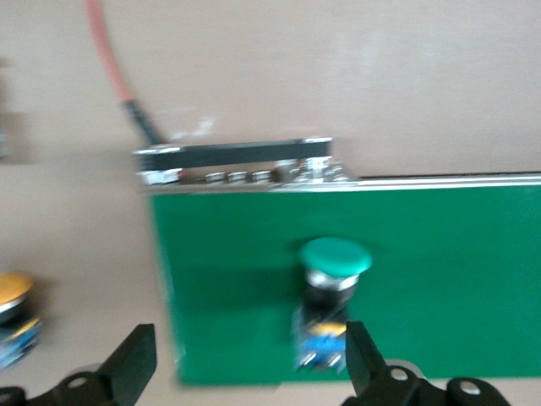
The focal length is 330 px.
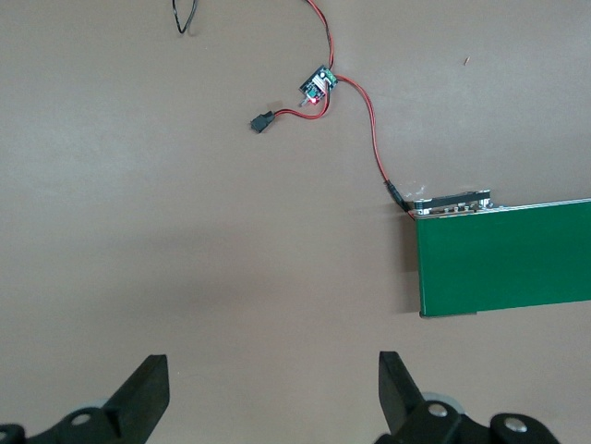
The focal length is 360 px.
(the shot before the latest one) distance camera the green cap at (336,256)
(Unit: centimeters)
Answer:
It's 20.0cm away.
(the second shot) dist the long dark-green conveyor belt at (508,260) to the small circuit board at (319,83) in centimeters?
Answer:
Around 37.9cm.
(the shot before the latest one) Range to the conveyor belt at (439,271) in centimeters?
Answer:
That's 21.4cm.
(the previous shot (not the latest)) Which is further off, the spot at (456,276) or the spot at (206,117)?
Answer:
The spot at (206,117), I'd say.
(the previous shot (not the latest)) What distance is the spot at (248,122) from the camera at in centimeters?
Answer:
Maybe 25.3cm.
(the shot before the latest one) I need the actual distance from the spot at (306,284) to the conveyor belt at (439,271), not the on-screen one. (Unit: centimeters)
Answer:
roughly 8.8cm
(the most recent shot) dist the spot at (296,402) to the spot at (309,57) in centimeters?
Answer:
That's roughly 58.1cm.
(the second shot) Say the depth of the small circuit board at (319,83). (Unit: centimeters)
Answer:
It's about 53.5cm away.
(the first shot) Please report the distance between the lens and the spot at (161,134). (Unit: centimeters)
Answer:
It's 25.5cm away.
